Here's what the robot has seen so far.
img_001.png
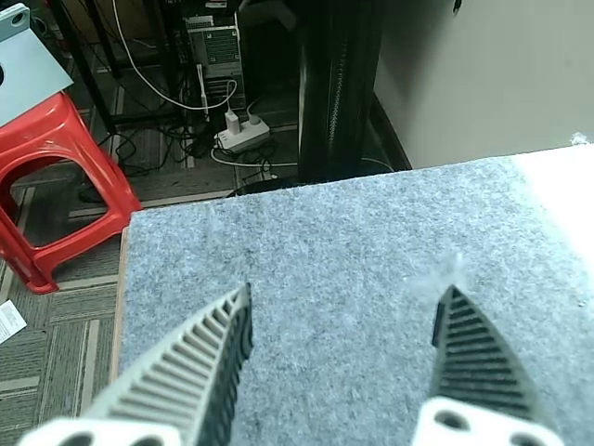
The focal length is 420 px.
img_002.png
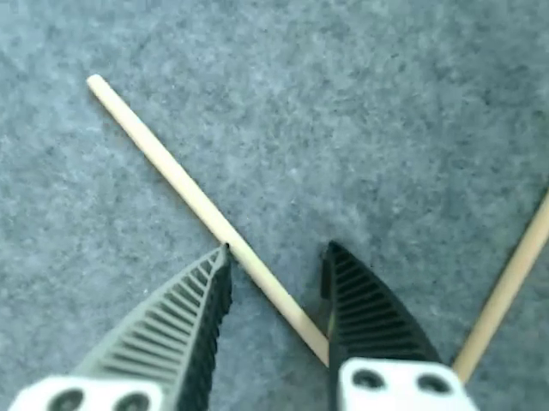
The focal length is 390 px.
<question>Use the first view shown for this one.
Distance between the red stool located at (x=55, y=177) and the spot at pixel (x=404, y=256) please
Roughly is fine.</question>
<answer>Best guess: 1.4 m.</answer>
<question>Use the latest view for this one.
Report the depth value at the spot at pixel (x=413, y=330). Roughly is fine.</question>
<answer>Around 0.1 m.</answer>
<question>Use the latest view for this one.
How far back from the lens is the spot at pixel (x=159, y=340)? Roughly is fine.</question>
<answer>Estimated at 0.1 m.</answer>
